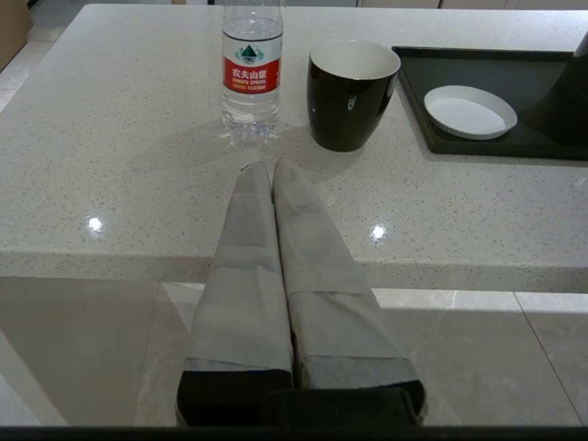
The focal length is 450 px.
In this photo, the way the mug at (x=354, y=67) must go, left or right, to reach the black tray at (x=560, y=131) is right.
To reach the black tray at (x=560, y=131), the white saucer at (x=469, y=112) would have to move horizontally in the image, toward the right.
